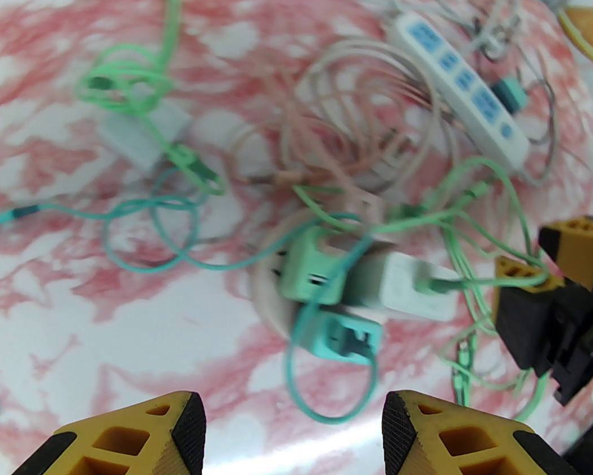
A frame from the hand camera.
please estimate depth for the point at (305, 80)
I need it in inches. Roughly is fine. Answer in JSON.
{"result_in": 12}
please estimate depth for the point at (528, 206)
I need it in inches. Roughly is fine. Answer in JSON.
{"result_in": 14}
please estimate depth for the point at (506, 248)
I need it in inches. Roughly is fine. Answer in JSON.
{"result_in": 13}
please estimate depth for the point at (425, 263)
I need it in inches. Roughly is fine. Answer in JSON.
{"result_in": 8}
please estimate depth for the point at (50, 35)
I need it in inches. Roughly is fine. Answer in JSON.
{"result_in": 10}
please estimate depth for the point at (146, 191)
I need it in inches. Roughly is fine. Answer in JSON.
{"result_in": 10}
